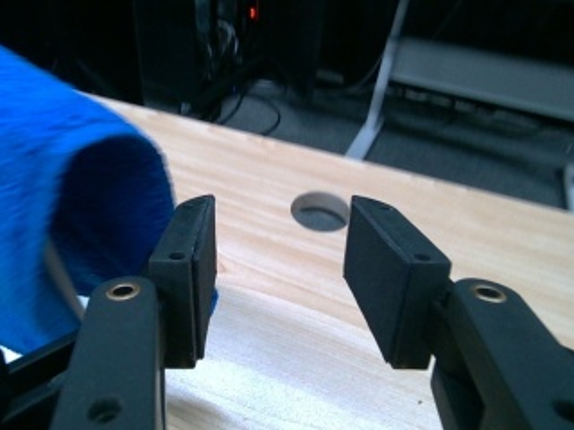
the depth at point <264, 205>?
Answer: roughly 12.9 in
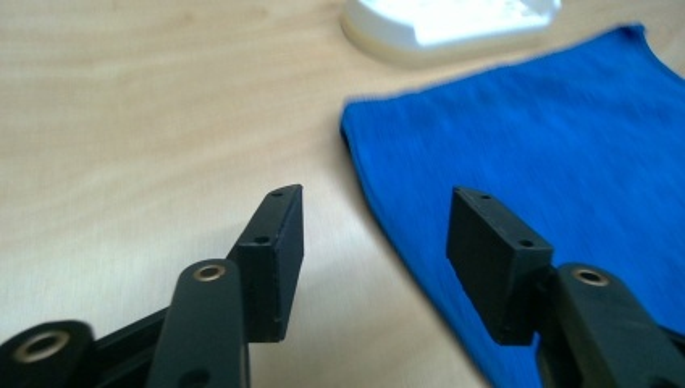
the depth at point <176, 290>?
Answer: roughly 2.4 in
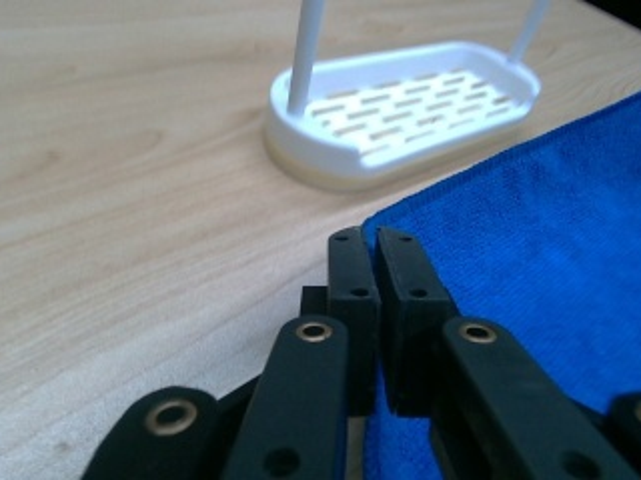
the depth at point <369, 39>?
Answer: roughly 12.0 in
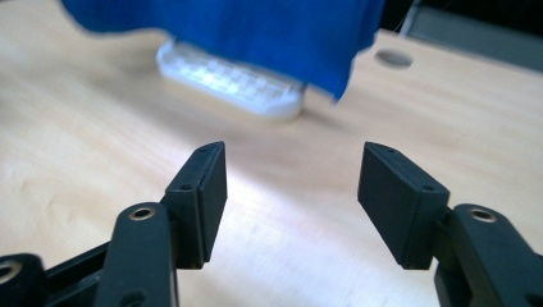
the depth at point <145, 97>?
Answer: roughly 10.9 in
